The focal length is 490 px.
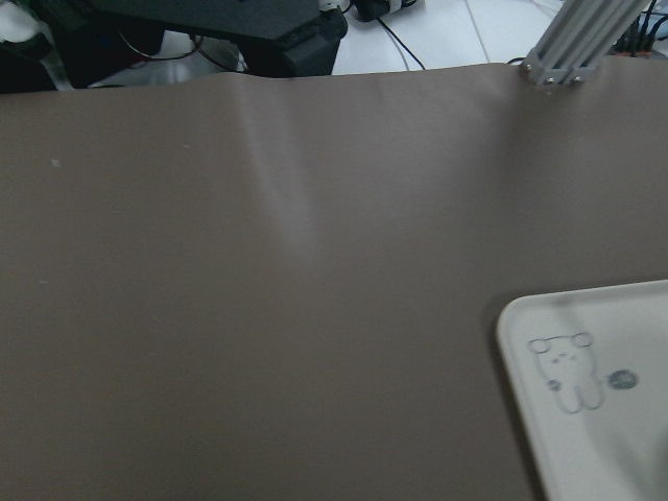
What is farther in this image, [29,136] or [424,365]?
[29,136]

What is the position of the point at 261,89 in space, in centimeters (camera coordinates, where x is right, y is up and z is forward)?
(-7.1, 16.0, 47.2)

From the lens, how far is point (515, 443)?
0.381 metres

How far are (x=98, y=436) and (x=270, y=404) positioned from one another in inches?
4.84

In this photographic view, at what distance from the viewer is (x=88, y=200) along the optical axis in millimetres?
408

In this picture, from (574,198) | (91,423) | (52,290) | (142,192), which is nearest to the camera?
(91,423)

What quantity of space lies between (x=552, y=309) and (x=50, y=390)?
408 millimetres

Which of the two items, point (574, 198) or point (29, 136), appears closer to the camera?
point (29, 136)

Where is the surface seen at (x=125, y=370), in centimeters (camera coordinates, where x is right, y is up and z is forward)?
(-15.6, -8.7, 36.3)

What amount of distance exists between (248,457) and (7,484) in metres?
0.162

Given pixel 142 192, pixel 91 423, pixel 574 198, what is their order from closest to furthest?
pixel 91 423 → pixel 142 192 → pixel 574 198

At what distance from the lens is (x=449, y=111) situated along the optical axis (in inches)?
19.44

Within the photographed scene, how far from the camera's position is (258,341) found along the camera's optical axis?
38.4cm

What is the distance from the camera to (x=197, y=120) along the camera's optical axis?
0.450 meters

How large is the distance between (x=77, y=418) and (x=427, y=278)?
29.2 cm

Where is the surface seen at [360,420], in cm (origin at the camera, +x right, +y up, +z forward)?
(2.0, -12.8, 37.2)

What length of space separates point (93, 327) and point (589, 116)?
0.520 metres

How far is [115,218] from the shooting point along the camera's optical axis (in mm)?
406

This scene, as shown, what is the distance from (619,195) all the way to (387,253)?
0.251 m

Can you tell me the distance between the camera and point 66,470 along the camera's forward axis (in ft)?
1.099

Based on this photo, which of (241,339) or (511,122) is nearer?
(241,339)

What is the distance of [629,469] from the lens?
38.4 cm

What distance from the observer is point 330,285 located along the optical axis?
409mm
